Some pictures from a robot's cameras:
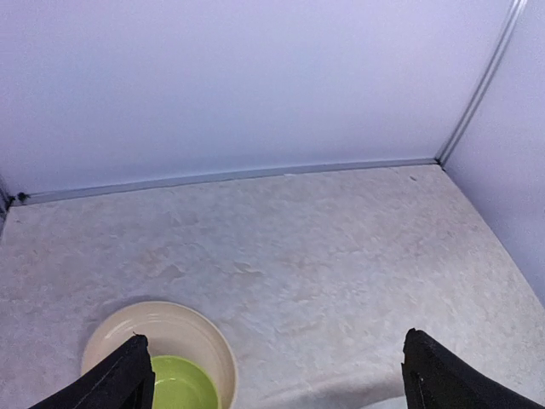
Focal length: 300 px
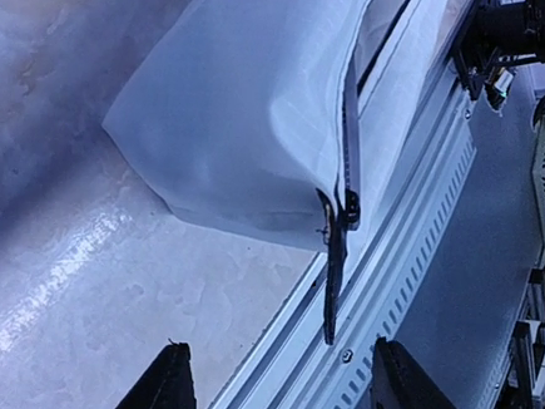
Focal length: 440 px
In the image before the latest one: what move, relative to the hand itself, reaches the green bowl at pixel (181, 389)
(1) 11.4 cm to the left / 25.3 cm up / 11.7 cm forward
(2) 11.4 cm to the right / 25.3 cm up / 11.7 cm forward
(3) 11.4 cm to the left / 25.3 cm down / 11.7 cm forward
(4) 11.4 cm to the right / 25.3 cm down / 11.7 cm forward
3
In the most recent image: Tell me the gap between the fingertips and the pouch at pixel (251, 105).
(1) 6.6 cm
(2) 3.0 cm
1
